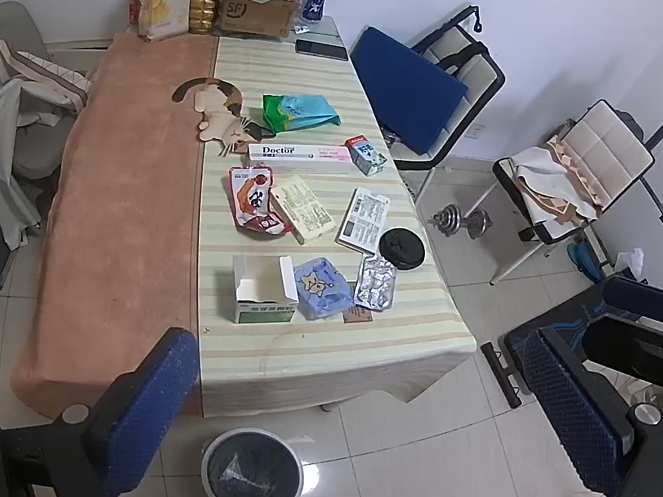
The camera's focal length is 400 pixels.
| width across the blister pack (metres) | 0.068 |
| greater camera distance (the black lid, the open box) | black lid |
| the table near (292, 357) distance from lens (metres) | 0.552 |
| the bin or the blue packet farther away | bin |
